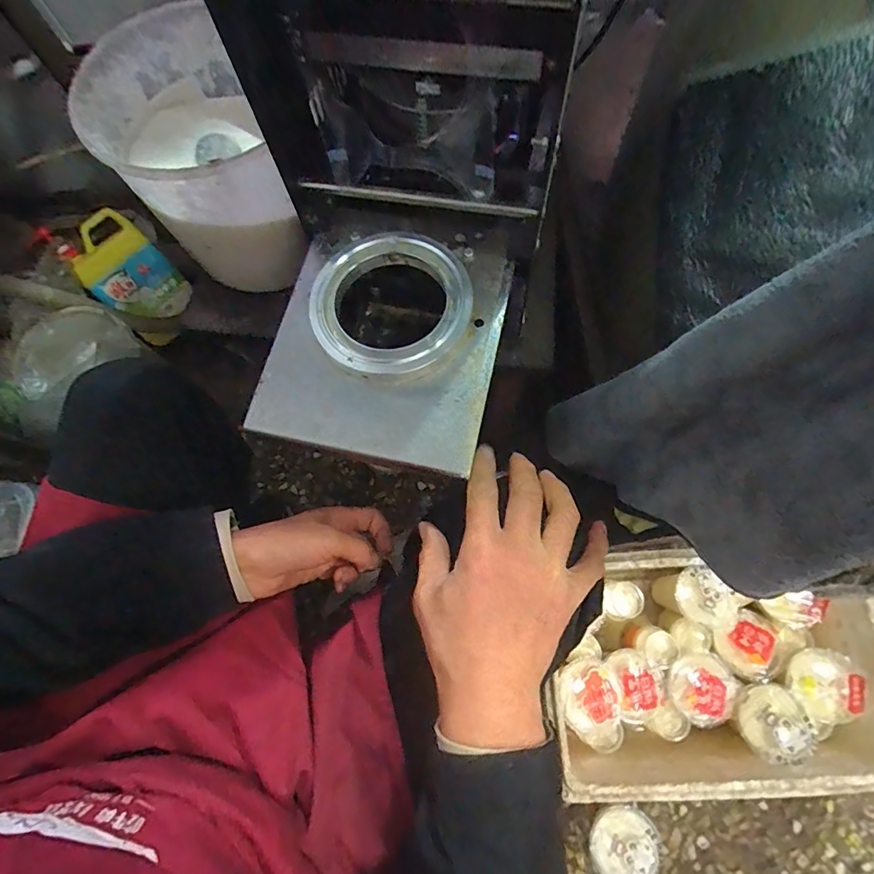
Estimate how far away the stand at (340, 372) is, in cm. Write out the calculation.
Edge pixels: (430, 210), (368, 462)
Real size ≈ 20.5 cm
Apparent size = √((430 − 368)² + (462 − 210)²) = 260 px
Focal length ≈ 460 px
Depth = focal length × real size / apparent size = 460 × 20.5 / 260 = 36.3 cm
